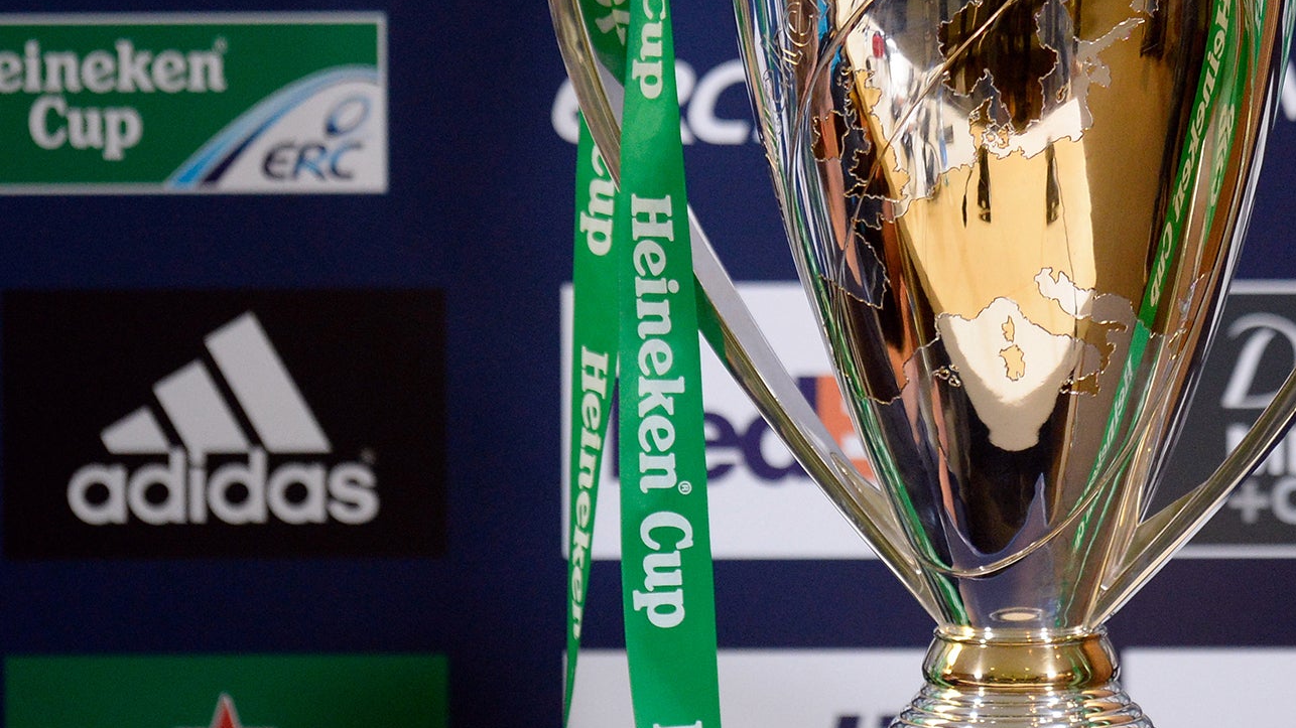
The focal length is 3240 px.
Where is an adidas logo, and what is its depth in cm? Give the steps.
Position in the image: (230, 432)
Edge pixels: (73, 473), (366, 465)
Apparent size = sqrt((366 - 73)^2 + (473 - 465)^2) = 293 px
True size ≈ 14.4 cm
Distance = focal length * true size / apparent size = 3240 * 14.4 / 293 = 159.2 cm
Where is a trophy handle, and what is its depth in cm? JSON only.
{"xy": [604, 90], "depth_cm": 129.4}
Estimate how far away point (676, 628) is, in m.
1.263
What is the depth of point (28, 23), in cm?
157.8
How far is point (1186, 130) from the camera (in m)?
1.235
